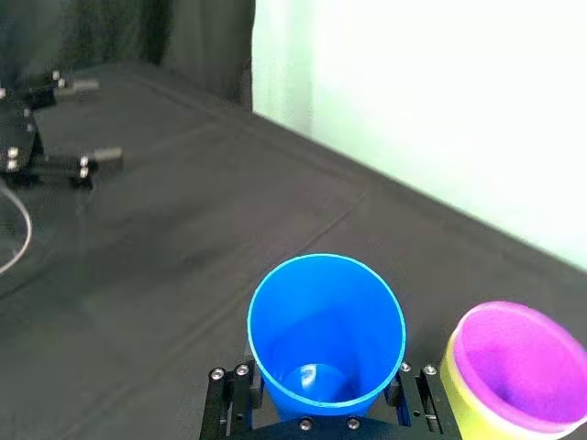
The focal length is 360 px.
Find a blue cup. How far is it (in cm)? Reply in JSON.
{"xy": [326, 327], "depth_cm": 18.0}
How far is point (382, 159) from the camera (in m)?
0.771
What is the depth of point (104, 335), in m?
0.273
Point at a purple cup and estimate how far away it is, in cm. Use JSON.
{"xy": [520, 362], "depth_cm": 20.7}
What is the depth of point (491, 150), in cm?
60.9
